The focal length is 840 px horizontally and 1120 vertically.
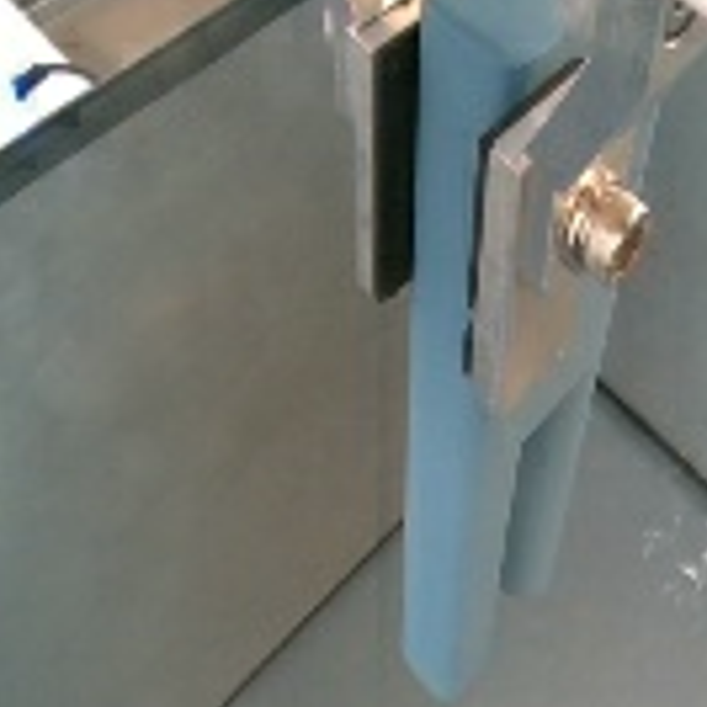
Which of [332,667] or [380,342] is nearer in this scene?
[332,667]

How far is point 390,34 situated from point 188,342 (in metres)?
0.299

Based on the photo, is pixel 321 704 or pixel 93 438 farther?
pixel 321 704

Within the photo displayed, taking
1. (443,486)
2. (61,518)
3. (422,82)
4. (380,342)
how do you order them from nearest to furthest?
1. (422,82)
2. (443,486)
3. (61,518)
4. (380,342)

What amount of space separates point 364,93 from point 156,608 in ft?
1.027

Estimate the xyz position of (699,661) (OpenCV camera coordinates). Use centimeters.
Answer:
(18.5, 12.3, 42.5)

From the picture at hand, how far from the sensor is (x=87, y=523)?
0.390 metres

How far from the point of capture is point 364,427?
0.459 m

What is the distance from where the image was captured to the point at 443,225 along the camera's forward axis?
14.6cm

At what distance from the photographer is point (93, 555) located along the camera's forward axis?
39.1 cm

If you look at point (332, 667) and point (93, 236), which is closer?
point (93, 236)

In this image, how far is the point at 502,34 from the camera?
0.126m

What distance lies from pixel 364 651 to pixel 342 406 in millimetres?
99

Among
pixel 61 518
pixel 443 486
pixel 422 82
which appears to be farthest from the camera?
pixel 61 518

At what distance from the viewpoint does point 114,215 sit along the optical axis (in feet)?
1.313

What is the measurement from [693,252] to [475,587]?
1.141 feet

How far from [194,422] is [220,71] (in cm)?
13.0

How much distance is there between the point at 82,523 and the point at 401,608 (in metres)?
0.169

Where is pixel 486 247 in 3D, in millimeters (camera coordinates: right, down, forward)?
(20, -12, 125)

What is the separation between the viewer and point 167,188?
0.412 metres

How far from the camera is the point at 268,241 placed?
435 mm

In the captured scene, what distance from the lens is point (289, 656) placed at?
1.439 feet

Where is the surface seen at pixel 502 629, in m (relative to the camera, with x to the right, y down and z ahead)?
(0.081, 0.113, 0.440)
